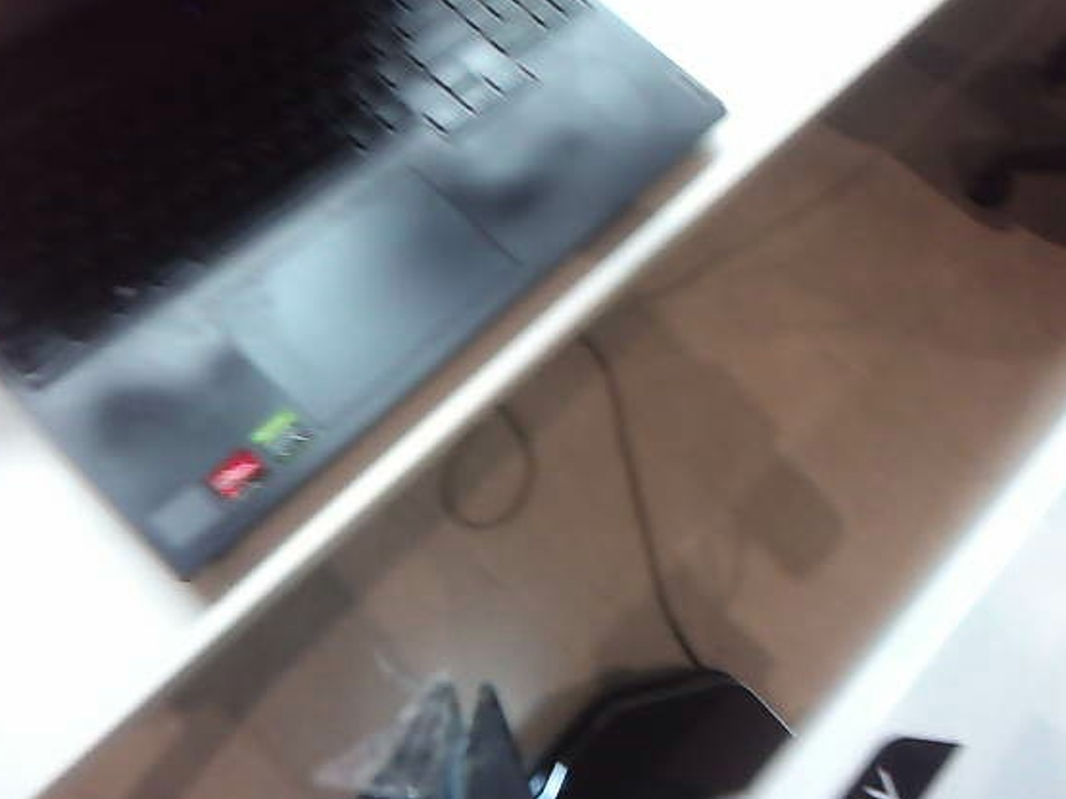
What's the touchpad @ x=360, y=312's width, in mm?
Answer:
117 mm.
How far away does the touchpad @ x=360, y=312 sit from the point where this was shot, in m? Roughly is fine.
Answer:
0.39 m.
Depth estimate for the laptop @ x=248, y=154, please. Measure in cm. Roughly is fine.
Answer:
41 cm.
